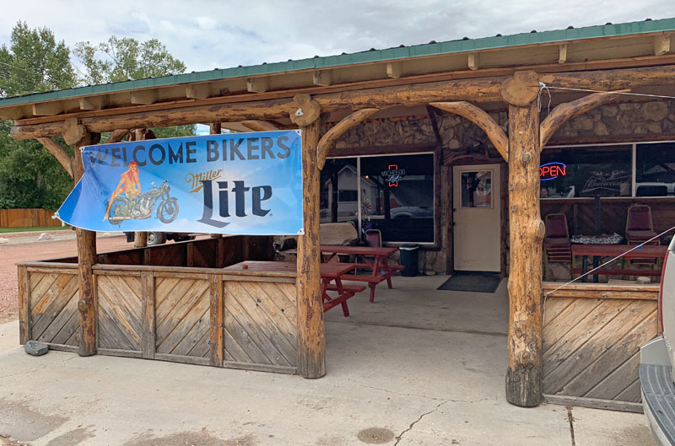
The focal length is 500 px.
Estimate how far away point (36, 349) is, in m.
5.38
